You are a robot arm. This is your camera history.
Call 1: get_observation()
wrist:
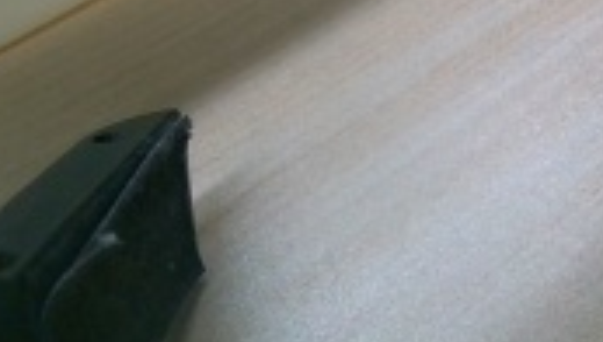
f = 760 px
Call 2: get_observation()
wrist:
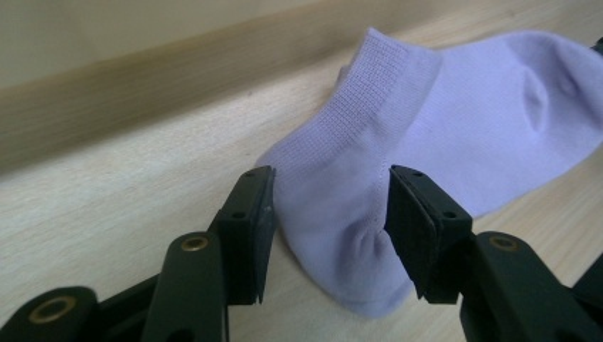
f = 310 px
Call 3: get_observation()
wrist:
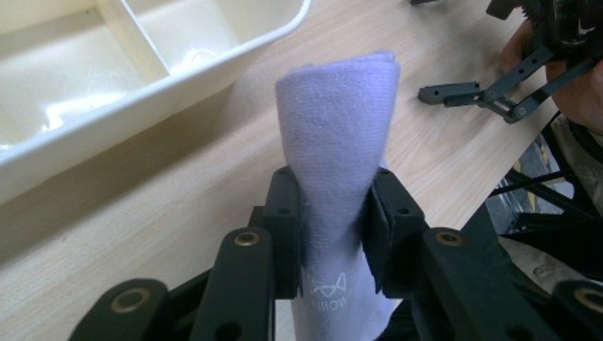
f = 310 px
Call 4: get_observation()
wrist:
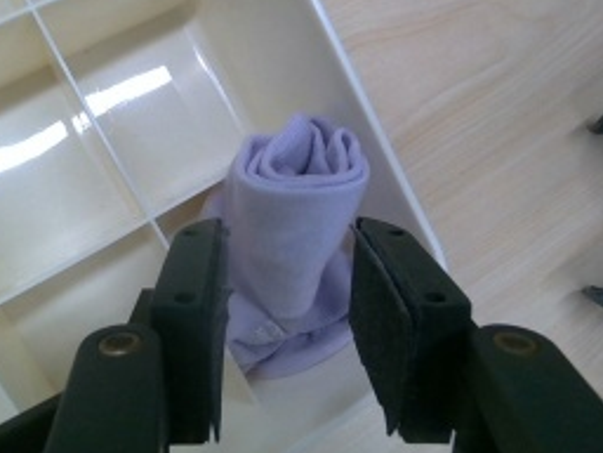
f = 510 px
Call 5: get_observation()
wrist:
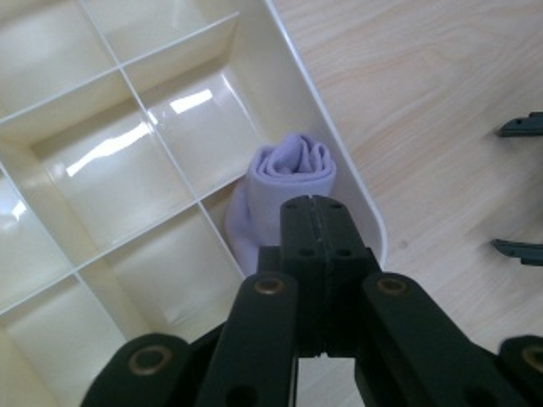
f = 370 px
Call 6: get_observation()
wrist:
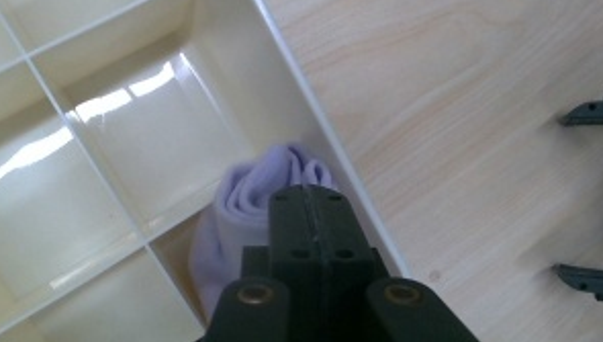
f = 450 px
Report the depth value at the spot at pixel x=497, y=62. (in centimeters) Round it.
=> 24cm
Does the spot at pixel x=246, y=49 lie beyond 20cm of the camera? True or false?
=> false
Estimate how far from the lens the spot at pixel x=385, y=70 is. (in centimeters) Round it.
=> 22cm
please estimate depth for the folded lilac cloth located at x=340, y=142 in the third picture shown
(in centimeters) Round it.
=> 8cm
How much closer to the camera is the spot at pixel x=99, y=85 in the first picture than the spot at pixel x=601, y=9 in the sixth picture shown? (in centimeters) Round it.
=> 14cm
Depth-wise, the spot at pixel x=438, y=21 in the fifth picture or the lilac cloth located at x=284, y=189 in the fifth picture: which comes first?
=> the lilac cloth located at x=284, y=189 in the fifth picture
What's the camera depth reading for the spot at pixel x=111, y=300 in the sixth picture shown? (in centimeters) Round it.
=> 17cm
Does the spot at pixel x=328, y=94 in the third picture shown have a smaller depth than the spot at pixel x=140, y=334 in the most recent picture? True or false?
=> true
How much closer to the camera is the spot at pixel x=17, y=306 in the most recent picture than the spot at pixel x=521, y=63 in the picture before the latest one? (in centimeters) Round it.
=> 11cm
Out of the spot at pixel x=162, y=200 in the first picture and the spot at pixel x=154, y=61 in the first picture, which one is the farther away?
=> the spot at pixel x=154, y=61 in the first picture
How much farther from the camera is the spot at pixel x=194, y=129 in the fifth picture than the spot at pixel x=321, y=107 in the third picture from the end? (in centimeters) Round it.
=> 6cm
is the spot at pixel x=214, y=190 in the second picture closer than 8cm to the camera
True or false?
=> false
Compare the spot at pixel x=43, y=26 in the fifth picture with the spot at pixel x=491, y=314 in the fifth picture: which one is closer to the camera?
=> the spot at pixel x=43, y=26 in the fifth picture
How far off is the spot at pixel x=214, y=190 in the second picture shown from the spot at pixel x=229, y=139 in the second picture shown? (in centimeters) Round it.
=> 2cm
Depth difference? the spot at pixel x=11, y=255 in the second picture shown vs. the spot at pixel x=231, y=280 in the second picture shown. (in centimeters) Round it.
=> 2cm
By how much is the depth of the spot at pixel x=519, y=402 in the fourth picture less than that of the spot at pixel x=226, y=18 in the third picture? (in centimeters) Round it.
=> 11cm
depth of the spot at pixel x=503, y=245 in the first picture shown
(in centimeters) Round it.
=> 10cm
